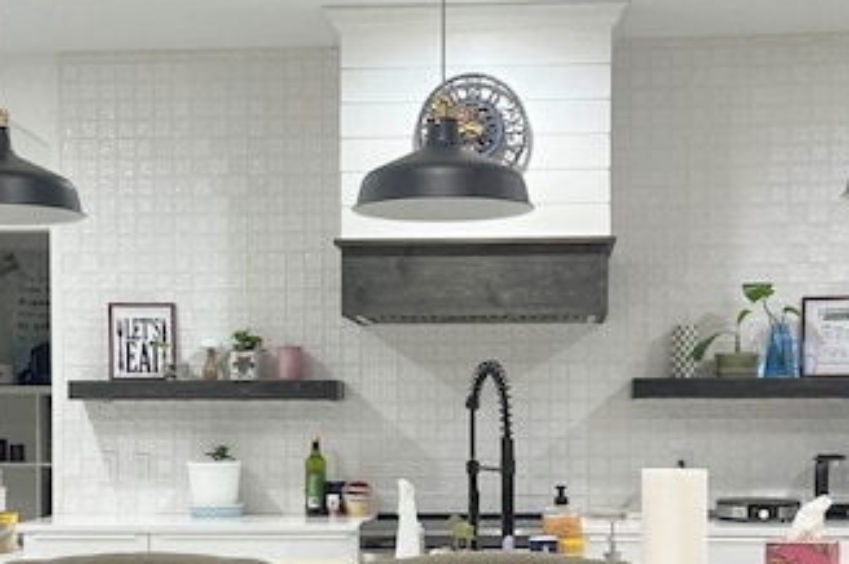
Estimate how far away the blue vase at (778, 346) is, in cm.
569.9
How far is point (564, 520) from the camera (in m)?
3.64
